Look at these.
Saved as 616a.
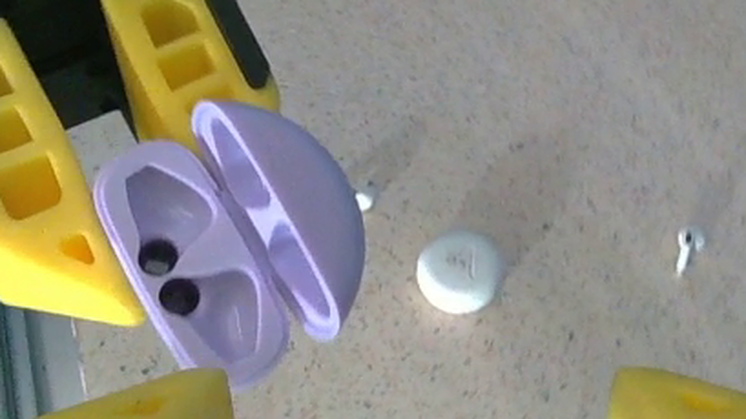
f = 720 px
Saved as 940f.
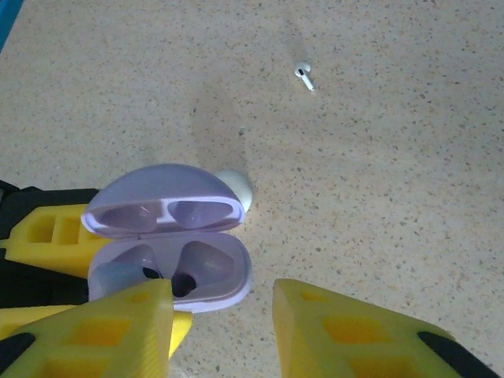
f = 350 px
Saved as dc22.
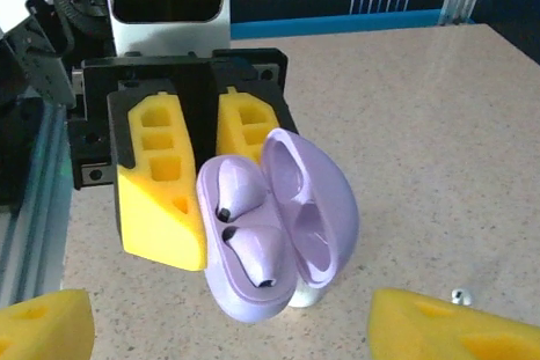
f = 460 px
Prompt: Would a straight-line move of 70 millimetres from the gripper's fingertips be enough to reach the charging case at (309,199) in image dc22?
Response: Yep

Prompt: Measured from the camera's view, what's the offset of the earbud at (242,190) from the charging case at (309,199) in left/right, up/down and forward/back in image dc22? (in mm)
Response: Left: 18 millimetres, up: 2 millimetres, forward: 6 millimetres

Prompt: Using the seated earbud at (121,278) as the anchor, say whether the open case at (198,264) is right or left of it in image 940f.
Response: Right

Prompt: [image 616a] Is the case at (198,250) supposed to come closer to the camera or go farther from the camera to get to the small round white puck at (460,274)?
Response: Farther

